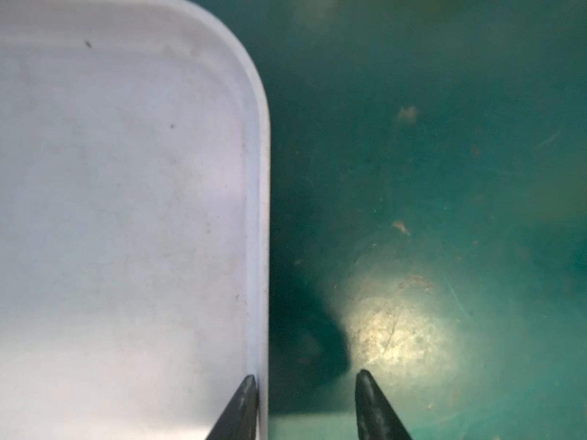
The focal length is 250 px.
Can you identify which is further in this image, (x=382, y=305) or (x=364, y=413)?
(x=382, y=305)

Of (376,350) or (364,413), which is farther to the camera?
(376,350)

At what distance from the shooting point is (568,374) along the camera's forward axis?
95mm

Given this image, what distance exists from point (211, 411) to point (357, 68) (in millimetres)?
134

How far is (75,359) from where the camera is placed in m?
0.092

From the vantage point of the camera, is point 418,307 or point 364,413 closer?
point 364,413

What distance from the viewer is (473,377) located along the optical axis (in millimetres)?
94

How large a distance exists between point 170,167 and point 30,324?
2.76 inches

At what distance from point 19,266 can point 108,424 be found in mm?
64

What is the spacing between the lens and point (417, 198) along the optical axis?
0.304 feet

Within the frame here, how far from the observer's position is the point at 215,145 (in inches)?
3.46

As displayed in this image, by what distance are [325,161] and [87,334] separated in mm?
104

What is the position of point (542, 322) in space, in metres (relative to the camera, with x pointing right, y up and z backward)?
(0.104, -0.039, -0.094)

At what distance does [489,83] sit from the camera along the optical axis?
0.090 m

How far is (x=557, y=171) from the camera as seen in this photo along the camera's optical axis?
9.1 cm

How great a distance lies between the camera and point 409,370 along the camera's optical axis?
9.4 cm

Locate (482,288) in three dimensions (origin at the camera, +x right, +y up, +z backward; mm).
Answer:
(76, -26, -93)

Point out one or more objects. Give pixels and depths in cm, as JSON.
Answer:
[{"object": "tray", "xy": [263, 190], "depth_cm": 7.9}]
